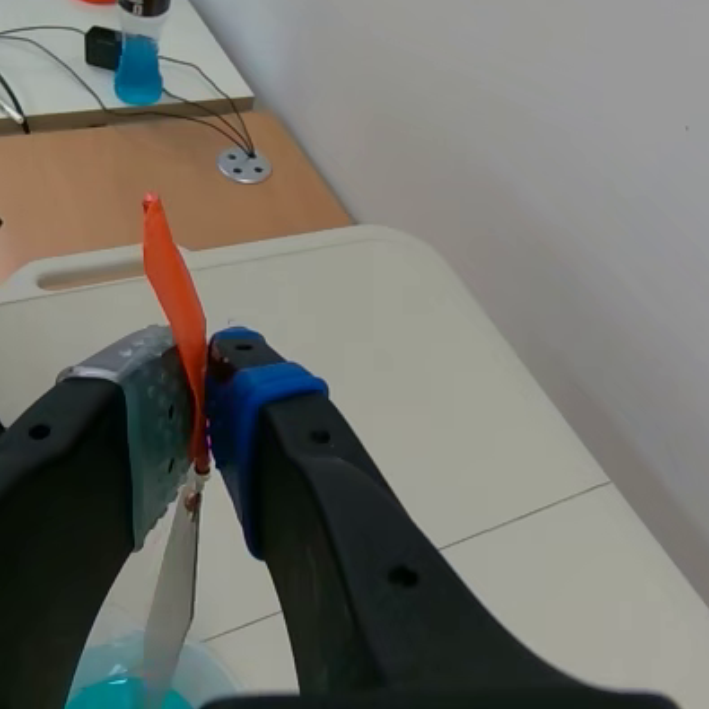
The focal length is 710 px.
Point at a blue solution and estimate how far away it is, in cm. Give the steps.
Location: (137, 78)
Edge pixels: (139, 36), (139, 105)
Span in the image = 105 - 36 = 69 px
Real span: about 9.0 cm
Distance = focal length * real span / span in the image = 710 * 9.0 / 69 = 92.6 cm
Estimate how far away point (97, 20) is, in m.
1.102
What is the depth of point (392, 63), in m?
0.793
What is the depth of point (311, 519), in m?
0.078
